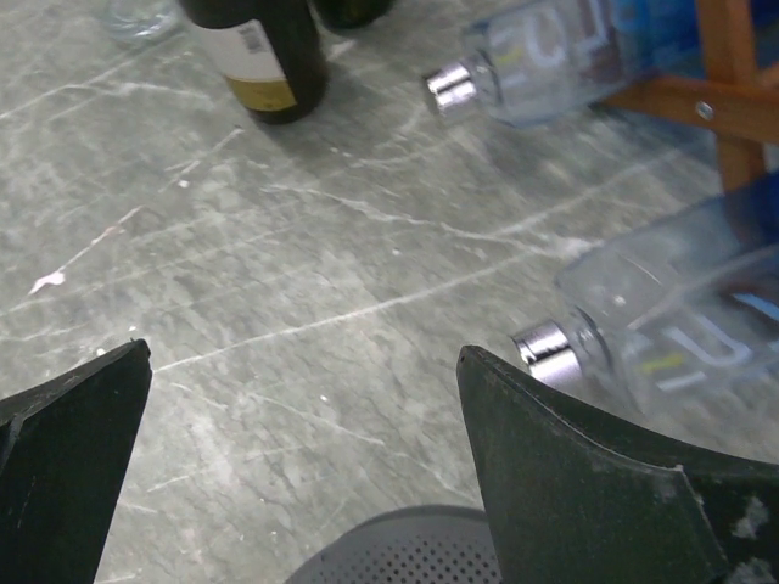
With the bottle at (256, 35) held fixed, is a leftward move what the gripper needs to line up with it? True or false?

true

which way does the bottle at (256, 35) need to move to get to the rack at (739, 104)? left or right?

right

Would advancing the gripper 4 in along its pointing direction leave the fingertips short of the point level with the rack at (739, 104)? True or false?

true

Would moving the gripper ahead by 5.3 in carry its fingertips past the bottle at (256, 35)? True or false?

false

